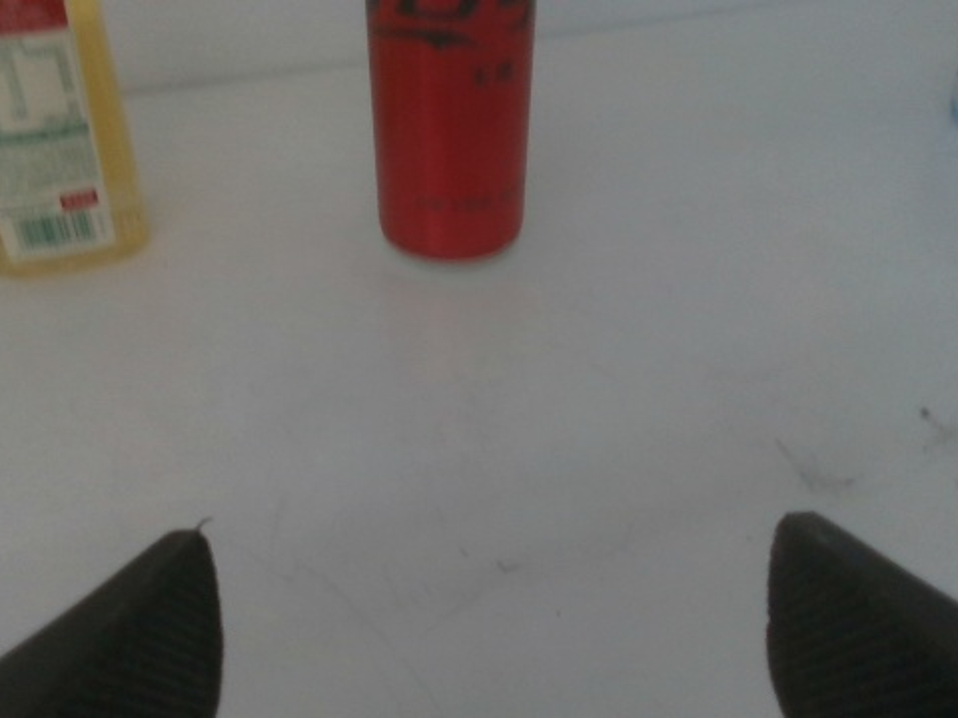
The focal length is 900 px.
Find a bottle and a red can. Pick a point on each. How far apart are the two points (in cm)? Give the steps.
Bottle: at (8, 58), depth ~ 28.4 cm
Red can: at (452, 46), depth ~ 28.2 cm
Difference in the image plane ~ 13.9 cm
Depth difference = 28.4 - 28.2 = 0.2 cm
Straight-line distance = sqrt(difference in the image plane**2 + depth difference**2) = sqrt(13.9**2 + 0.2**2) = 13.9 cm
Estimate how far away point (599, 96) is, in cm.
49.9
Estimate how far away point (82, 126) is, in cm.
30.7
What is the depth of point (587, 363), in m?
0.302
